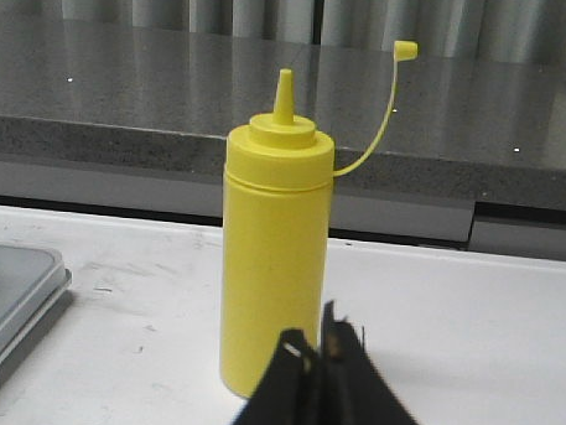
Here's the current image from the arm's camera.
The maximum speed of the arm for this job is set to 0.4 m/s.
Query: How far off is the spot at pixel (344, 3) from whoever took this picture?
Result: 111.5cm
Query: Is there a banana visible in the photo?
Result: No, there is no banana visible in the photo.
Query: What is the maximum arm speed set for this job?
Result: The maximum arm speed is set to 0.4 m/s.
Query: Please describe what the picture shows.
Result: The picture shows a yellow squeeze bottle with a pointed nozzle and an attached cap standing on a white surface, with a dark gripper at the bottom edge, part of a grey object at the left and a dark countertop behind.
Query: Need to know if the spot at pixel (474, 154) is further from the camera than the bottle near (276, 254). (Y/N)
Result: Y
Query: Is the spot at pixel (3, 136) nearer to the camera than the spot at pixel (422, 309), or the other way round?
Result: the spot at pixel (422, 309)
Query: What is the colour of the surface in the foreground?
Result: The surface in the foreground is white, with some dark scuff marks.
